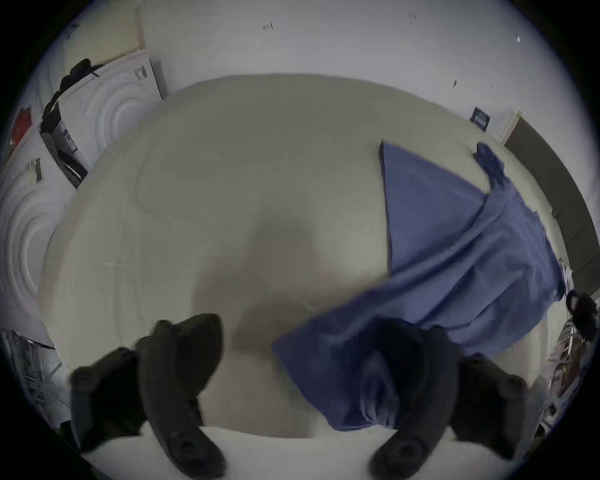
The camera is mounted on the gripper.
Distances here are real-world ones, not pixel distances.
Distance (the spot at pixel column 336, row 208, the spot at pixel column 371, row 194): 4.4 centimeters
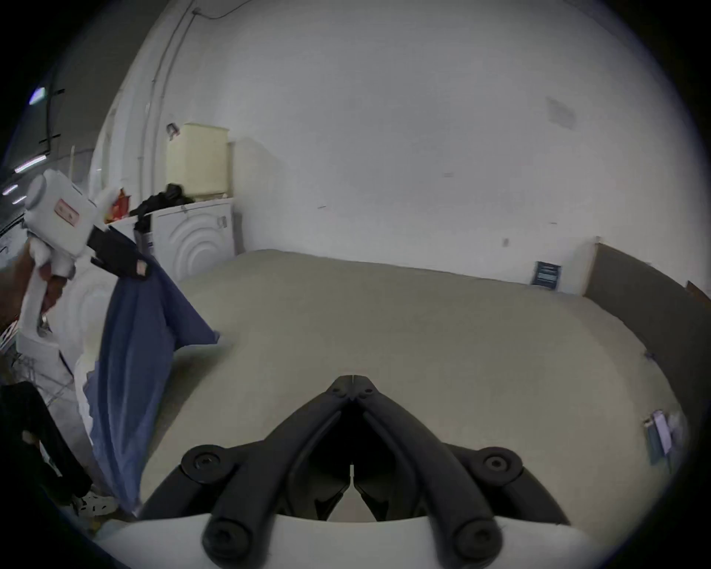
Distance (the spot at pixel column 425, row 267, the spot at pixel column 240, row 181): 128.5 centimeters
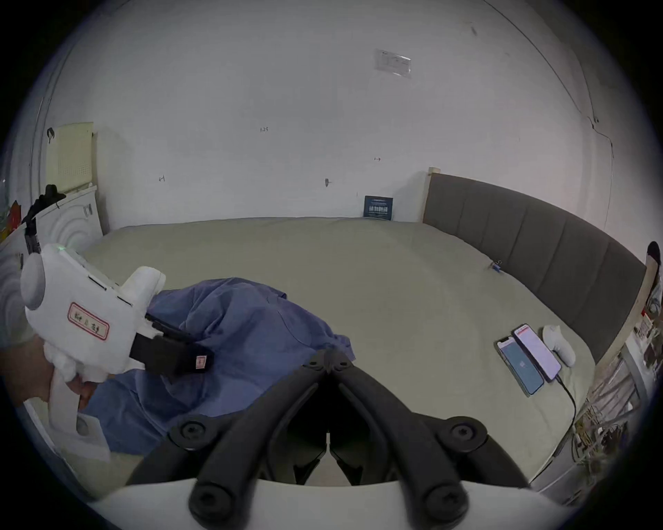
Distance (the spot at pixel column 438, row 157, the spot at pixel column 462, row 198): 45.7 centimeters
